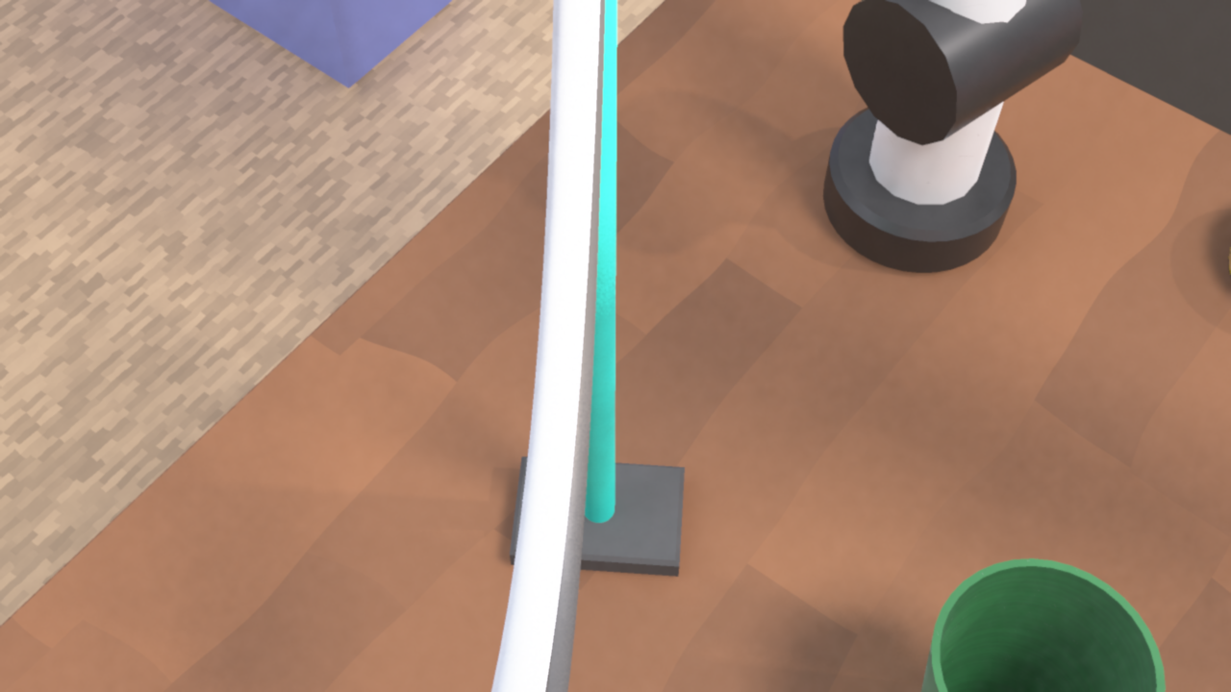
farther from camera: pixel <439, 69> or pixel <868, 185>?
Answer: pixel <439, 69>
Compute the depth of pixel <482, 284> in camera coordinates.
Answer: approximately 73.6cm
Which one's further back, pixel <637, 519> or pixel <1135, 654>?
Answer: pixel <637, 519>
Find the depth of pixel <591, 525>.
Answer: approximately 64.6cm
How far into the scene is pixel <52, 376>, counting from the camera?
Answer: approximately 151.0cm
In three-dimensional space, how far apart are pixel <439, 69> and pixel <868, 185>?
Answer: approximately 110.7cm
